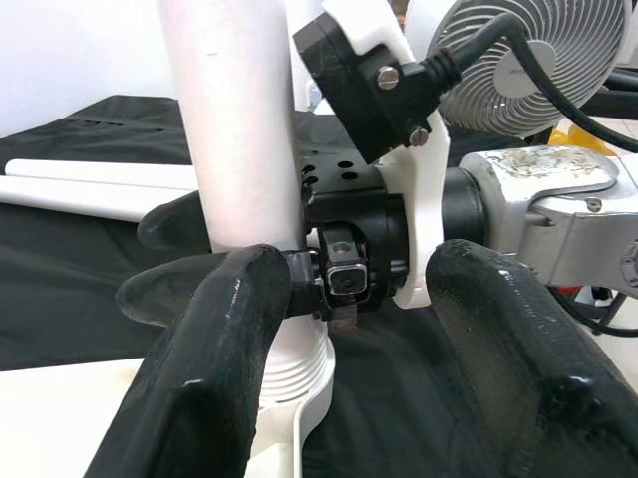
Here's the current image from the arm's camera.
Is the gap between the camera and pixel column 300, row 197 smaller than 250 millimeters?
yep
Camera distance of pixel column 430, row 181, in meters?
approx. 0.136 meters
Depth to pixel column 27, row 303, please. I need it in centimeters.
approx. 26.2 centimeters
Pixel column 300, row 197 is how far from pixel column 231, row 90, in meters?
approx. 0.047 meters
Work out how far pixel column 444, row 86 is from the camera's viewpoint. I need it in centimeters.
approx. 11.9 centimeters
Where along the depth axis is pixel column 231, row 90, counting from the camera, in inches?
approx. 4.9 inches
